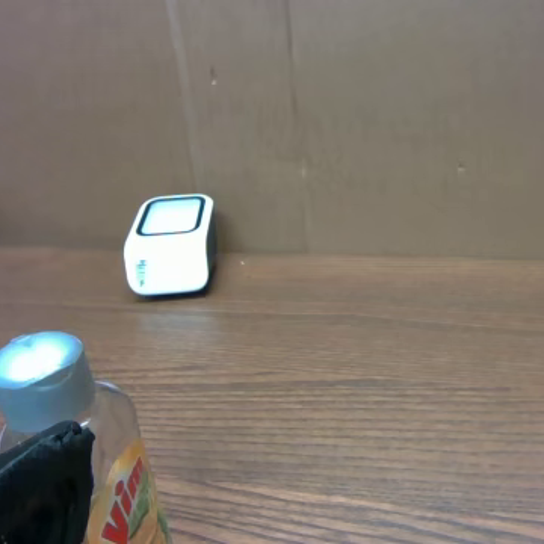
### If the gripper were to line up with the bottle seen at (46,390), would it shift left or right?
left

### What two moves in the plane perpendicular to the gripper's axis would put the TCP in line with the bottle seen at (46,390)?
left 10.4 centimeters, then down 3.7 centimeters

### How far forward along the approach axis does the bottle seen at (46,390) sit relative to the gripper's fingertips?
6.3 centimeters

